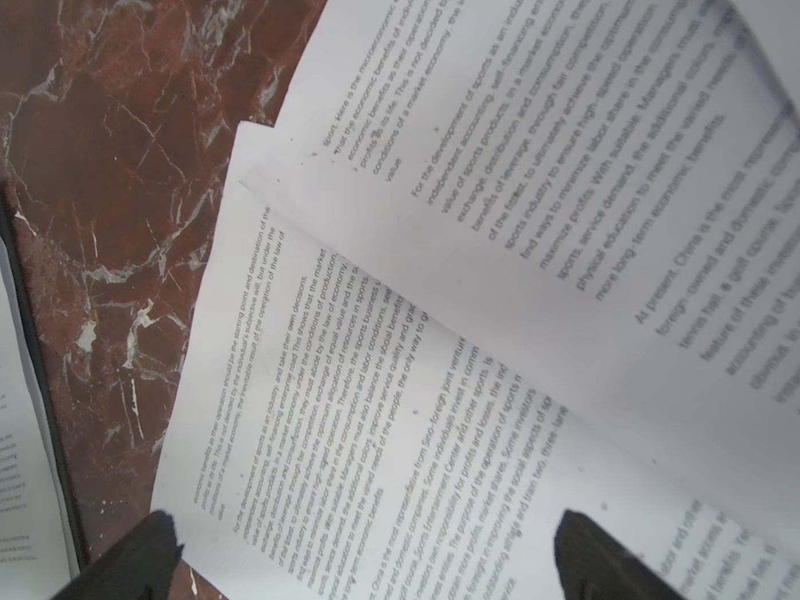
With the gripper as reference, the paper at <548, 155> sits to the right.
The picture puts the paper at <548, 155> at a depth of 13.0 centimetres.
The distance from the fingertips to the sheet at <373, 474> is 6.7 centimetres.
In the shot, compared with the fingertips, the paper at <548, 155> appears higher.
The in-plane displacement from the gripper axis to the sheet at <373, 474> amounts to 0.6 centimetres right and 4.2 centimetres down.
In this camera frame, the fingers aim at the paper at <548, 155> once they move up.
